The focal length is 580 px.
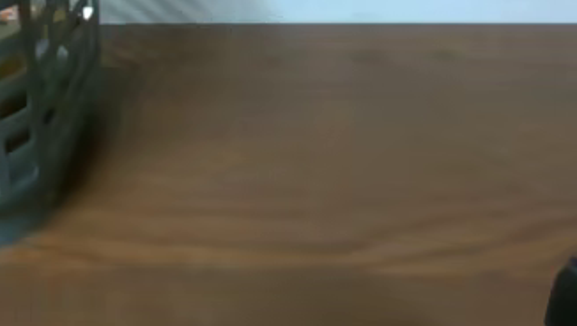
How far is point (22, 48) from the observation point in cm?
27.6

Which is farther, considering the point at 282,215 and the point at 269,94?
the point at 269,94

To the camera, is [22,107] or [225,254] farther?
[225,254]

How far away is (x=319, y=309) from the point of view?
1.033ft

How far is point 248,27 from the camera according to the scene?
61.1 cm

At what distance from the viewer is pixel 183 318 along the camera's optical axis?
12.00 inches

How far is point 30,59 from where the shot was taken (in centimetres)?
29.0

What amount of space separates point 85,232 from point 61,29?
0.126m

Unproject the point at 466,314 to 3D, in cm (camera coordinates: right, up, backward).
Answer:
(9.1, -7.7, -31.6)

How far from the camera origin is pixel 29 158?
12.48 inches

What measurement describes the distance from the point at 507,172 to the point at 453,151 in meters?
0.039

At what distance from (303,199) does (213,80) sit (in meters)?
0.179

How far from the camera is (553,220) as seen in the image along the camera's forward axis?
1.238 feet

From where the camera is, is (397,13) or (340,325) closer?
(340,325)

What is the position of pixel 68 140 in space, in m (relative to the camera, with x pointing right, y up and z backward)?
(-0.151, 0.015, -0.381)

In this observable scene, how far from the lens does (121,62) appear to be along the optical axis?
0.539m

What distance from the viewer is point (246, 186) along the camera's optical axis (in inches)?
15.51

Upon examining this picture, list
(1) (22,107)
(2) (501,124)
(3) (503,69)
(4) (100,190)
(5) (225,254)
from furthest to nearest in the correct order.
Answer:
(3) (503,69)
(2) (501,124)
(4) (100,190)
(5) (225,254)
(1) (22,107)

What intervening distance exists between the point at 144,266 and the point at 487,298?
0.189 meters

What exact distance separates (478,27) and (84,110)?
1.375 ft

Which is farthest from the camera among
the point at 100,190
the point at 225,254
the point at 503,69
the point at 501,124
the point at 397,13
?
the point at 397,13

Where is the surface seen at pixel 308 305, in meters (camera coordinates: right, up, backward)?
(0.010, -0.075, -0.317)

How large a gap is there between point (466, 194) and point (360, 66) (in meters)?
0.189
